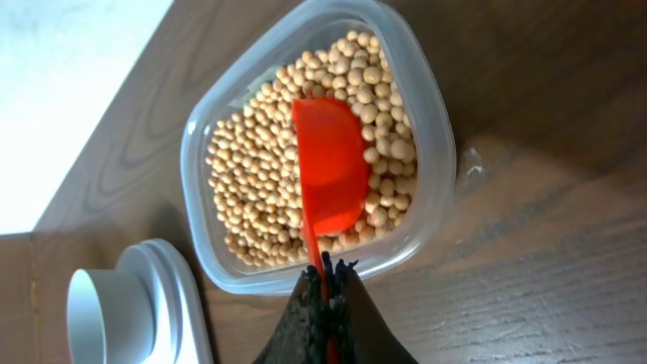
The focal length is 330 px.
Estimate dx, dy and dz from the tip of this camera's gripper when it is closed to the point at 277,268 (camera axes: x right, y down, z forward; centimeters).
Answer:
(-2.2, 1.1, 7.4)

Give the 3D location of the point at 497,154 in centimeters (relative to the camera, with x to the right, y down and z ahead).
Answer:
(8.7, -1.3, 15.9)

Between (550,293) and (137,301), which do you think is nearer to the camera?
(550,293)

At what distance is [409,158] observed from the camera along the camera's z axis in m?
0.13

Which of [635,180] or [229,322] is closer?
[635,180]

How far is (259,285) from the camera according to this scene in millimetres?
172

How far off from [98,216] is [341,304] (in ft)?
1.98

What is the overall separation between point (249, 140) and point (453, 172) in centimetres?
12.2

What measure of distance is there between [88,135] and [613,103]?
0.69m

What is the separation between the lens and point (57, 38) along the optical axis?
0.38 m

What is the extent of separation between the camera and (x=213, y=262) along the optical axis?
0.19m

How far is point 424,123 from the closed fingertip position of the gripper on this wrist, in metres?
0.07

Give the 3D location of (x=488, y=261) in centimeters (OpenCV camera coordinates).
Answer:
(8.4, 4.0, 16.2)

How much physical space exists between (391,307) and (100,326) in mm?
344

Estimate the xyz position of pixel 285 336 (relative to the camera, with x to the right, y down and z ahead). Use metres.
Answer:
(-0.007, 0.031, 0.066)

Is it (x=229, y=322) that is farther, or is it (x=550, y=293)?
(x=229, y=322)

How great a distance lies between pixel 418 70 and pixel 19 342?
1.18 metres

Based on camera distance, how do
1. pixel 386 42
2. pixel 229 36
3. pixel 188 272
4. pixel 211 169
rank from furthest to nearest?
pixel 188 272 → pixel 229 36 → pixel 211 169 → pixel 386 42

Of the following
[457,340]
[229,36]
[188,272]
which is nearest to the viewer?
[457,340]

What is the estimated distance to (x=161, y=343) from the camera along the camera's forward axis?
1.032 ft

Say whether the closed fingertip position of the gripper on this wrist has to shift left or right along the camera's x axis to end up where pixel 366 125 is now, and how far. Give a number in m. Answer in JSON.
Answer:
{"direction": "right", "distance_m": 0.020}

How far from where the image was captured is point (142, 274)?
336 mm

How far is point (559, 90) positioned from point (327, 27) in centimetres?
10.7

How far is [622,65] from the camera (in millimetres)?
130

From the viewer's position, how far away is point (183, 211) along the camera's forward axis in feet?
1.17

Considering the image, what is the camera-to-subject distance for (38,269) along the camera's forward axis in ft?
2.80

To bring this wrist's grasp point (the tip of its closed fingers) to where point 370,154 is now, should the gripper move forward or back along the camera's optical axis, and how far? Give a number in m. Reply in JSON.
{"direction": "forward", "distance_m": 0.044}
